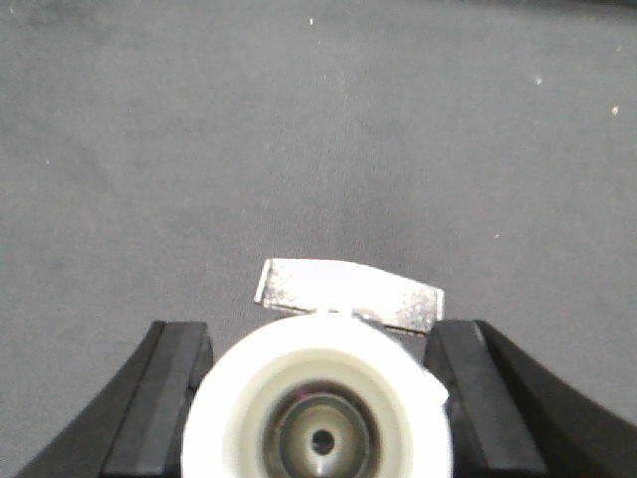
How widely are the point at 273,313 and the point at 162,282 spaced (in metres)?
0.121

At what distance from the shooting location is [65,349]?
45.5cm

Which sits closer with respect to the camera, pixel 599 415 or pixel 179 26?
pixel 599 415

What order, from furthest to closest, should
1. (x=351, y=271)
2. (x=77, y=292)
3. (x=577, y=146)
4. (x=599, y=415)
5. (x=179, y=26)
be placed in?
(x=179, y=26), (x=577, y=146), (x=77, y=292), (x=351, y=271), (x=599, y=415)

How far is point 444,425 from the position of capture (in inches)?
3.41

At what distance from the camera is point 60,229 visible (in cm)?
52.1

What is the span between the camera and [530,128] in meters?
0.627

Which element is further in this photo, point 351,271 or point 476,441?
point 351,271

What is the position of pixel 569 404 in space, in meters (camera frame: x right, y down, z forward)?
(0.042, 0.030, 0.082)

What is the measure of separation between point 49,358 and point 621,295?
556 millimetres

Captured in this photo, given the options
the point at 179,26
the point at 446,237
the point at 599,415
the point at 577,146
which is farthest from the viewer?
the point at 179,26

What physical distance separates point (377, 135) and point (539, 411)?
0.551 meters

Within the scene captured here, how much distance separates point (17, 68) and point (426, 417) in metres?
0.736

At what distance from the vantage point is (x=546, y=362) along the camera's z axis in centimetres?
46.2

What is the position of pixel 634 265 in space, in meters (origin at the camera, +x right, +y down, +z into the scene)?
(0.334, 0.045, 0.523)

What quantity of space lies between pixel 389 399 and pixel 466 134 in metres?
0.573

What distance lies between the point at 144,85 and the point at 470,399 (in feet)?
2.111

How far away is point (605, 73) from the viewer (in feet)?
2.256

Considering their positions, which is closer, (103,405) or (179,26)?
(103,405)

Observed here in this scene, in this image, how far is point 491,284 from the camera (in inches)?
19.80

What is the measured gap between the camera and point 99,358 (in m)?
0.452

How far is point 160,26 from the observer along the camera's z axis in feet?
2.318

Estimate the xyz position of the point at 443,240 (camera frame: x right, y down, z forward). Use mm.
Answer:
(137, 19, 535)
